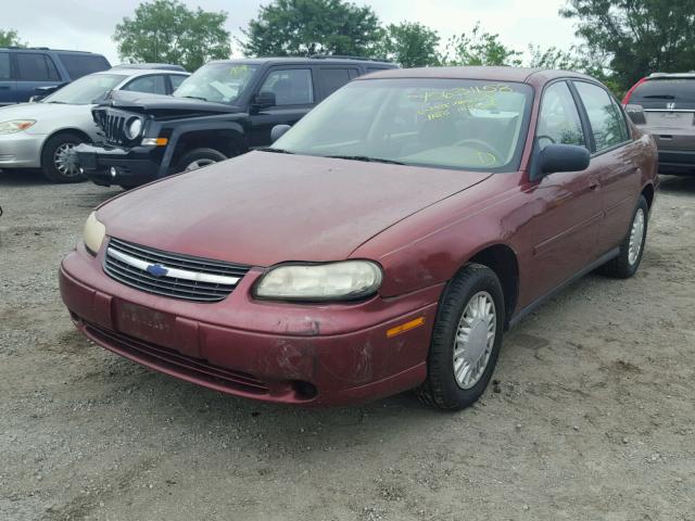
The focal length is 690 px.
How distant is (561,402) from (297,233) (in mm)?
1603

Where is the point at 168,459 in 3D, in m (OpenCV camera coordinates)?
(-0.73, 0.82, 2.84)

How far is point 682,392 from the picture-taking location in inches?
140

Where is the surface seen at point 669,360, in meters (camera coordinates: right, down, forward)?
(1.83, 0.57, 3.94)

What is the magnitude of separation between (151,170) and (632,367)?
5.26m

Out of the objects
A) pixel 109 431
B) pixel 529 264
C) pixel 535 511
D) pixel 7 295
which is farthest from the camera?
pixel 7 295

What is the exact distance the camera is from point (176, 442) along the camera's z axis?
117 inches

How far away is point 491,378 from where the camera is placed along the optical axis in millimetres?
3609

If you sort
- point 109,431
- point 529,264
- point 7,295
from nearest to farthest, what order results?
point 109,431 → point 529,264 → point 7,295

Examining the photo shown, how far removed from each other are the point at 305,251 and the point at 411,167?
1.13m

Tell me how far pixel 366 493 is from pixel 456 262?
1022 millimetres

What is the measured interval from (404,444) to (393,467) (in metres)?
0.19

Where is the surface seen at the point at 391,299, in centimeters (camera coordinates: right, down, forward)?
(17, 15, 272)

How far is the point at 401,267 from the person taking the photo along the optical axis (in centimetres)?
274

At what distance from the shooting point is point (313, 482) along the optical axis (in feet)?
8.94

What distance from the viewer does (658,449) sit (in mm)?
2998

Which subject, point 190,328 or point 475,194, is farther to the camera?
point 475,194

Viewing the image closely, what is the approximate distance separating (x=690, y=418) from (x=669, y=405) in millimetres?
137

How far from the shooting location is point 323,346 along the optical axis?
256cm

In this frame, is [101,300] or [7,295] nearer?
[101,300]

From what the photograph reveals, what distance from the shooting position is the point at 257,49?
57.8m

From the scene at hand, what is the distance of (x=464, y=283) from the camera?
3.04 meters

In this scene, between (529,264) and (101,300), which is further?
(529,264)
